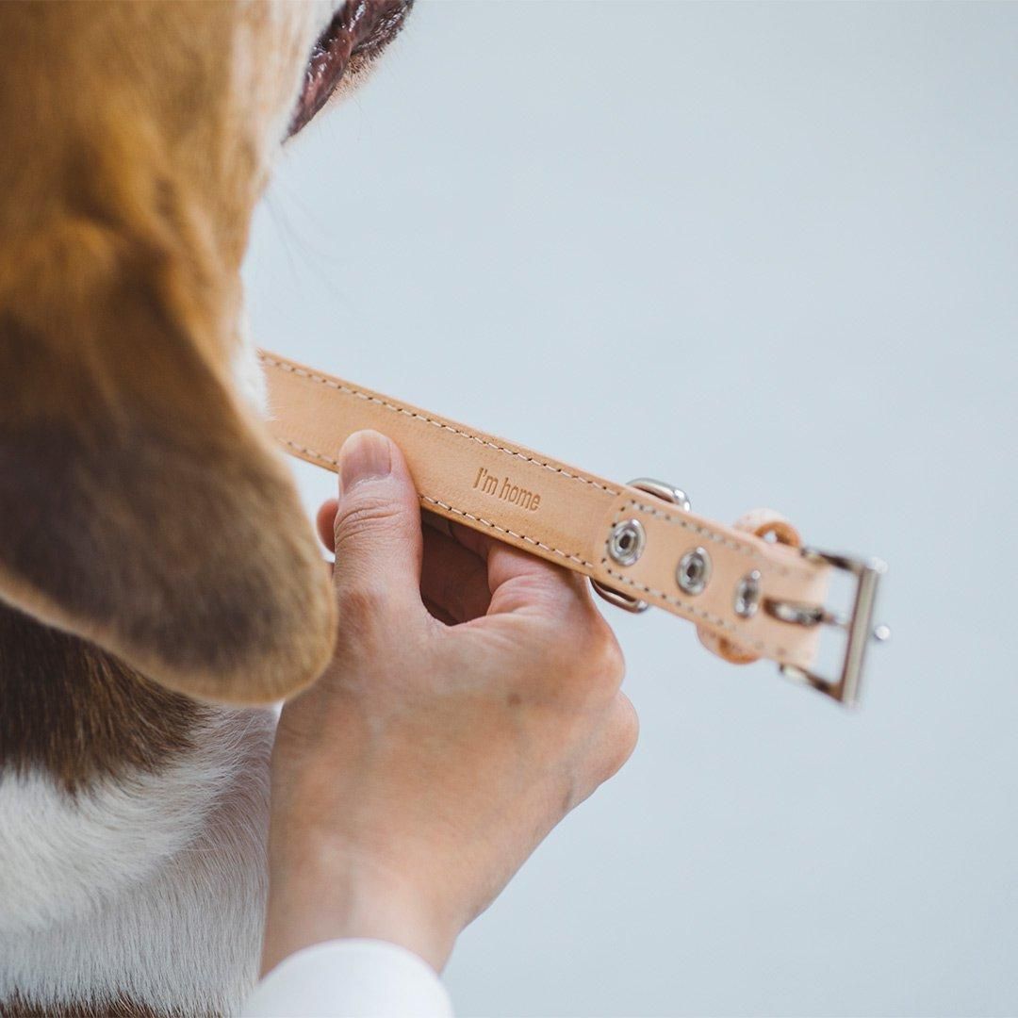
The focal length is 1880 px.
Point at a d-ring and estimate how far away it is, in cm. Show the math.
Position in the image: (664, 497)
Opposite edges: (615, 607), (665, 482)
Size in the image = √((665 − 615)² + (607 − 482)²) = 135 px
Physical size ≈ 3.4 cm
Distance from the camera = focal length × physical size / size in the image = 1880 × 3.4 / 135 = 47.3 cm
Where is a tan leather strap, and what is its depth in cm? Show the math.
Position in the image: (582, 520)
Opposite edges: (261, 357), (866, 622)
Size in the image = √((866 − 261)² + (622 − 357)²) = 660 px
Physical size ≈ 17.1 cm
Distance from the camera = focal length × physical size / size in the image = 1880 × 17.1 / 660 = 48.7 cm
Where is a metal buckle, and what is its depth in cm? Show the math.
Position in the image: (847, 623)
Opposite edges: (829, 695), (847, 556)
Size in the image = √((847 − 829)² + (695 − 556)²) = 140 px
Physical size ≈ 3.3 cm
Distance from the camera = focal length × physical size / size in the image = 1880 × 3.3 / 140 = 44.3 cm
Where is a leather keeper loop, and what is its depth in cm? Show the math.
Position in the image: (760, 530)
Opposite edges: (723, 658), (774, 511)
Size in the image = √((774 − 723)² + (658 − 511)²) = 156 px
Physical size ≈ 3.9 cm
Distance from the camera = focal length × physical size / size in the image = 1880 × 3.9 / 156 = 47.0 cm
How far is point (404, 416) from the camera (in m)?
0.522
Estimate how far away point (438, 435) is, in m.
0.516
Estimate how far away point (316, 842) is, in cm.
44.6
